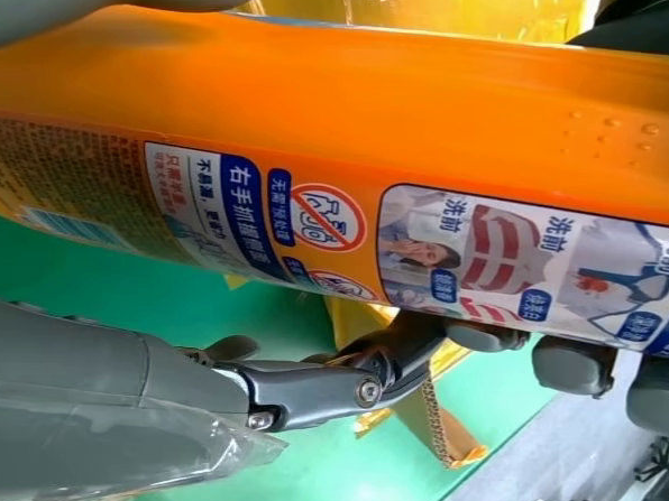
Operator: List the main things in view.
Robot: Orange labelled container, robotic fingers, torn cardboard, green surface, clear plastic wrap
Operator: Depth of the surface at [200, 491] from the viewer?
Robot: 34.7 centimetres.
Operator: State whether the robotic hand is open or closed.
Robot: The hand looks partly closed, with its fingers curled around the container.
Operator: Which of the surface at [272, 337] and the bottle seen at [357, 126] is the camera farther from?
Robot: The surface at [272, 337].
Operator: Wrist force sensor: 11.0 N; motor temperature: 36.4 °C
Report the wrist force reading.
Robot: 11.0 N
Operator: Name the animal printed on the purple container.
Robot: The container is orange, and no animal is visible on it.
